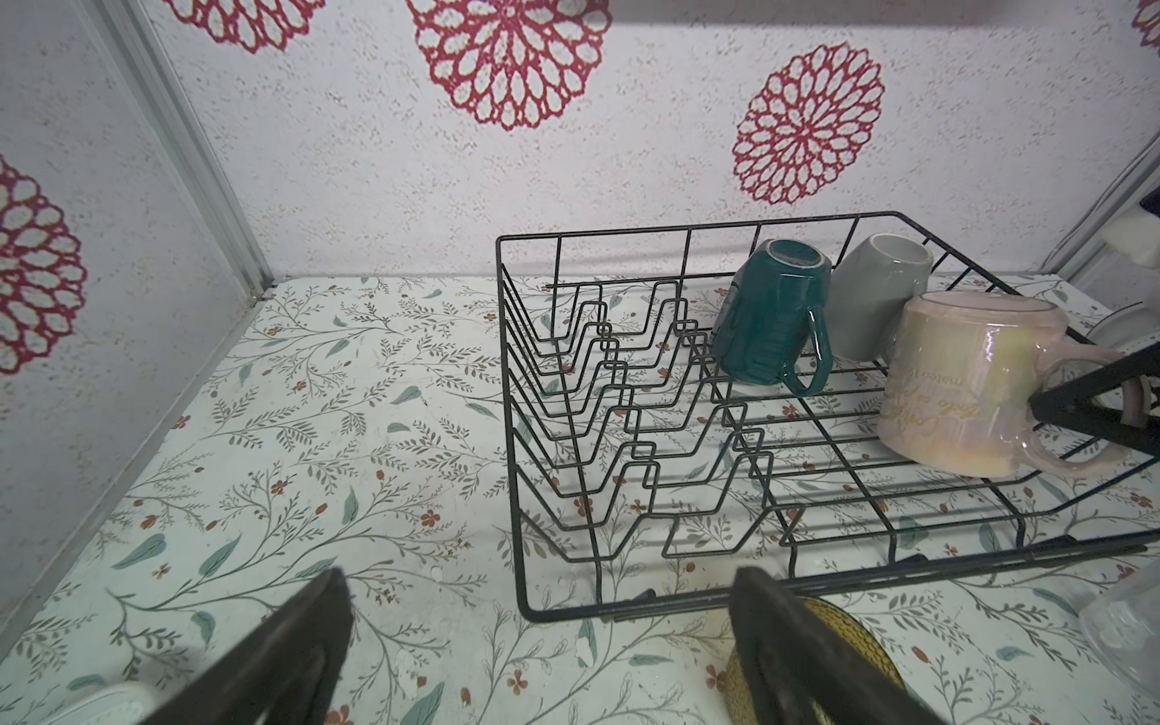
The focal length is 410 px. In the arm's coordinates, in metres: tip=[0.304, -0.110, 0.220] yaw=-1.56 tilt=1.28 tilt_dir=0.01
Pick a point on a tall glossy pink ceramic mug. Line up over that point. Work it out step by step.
Tall glossy pink ceramic mug: pixel (967, 382)
Spot straight below the gripper: (544, 724)
Gap right in the picture ≈ 0.307 m
Gap up in the picture ≈ 0.170 m
Picture right, in the arm's axes = (cos(yaw), sin(yaw)) = (cos(-1.56), sin(-1.56)) = (0.011, -1.000)
Picture up, in the arm's axes = (-sin(yaw), cos(yaw)) = (1.000, 0.011)
Move = gap right × picture right + gap up × picture up = 0.307 × (0.011, -1.000) + 0.170 × (1.000, 0.011) = (0.173, -0.305) m
Goal = tip + move = (0.304, -0.110) + (0.173, -0.305) = (0.477, -0.415) m
Length of the move = √(0.173² + (-0.305)²) = 0.351 m
Lined up to begin with (within 0.02 m)? 0.351 ≥ 0.02, so no
